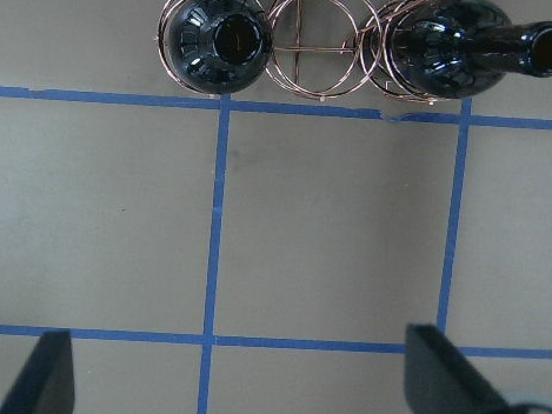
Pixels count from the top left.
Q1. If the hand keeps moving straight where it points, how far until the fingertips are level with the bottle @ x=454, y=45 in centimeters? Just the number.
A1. 19.6

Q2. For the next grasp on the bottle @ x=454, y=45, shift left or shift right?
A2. right

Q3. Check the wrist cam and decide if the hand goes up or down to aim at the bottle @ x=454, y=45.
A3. up

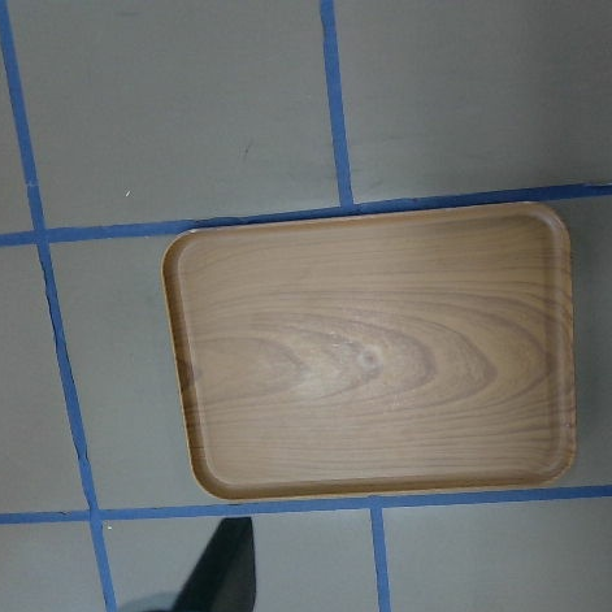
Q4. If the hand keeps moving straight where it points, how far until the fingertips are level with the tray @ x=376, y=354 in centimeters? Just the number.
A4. 31.2

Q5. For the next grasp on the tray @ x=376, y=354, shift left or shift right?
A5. left

